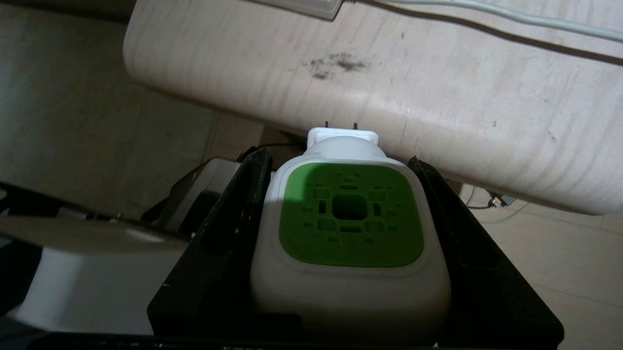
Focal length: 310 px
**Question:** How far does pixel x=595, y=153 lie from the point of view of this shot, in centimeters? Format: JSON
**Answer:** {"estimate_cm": 23.3}

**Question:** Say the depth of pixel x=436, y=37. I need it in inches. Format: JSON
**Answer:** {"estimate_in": 10.7}

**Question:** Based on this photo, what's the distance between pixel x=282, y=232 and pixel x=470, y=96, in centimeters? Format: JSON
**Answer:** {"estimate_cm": 24.2}

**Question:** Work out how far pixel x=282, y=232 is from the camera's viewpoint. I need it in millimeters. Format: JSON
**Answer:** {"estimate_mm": 78}

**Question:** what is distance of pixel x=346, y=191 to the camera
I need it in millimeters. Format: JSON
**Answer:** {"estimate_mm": 87}

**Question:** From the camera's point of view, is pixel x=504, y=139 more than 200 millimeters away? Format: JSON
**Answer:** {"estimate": true}

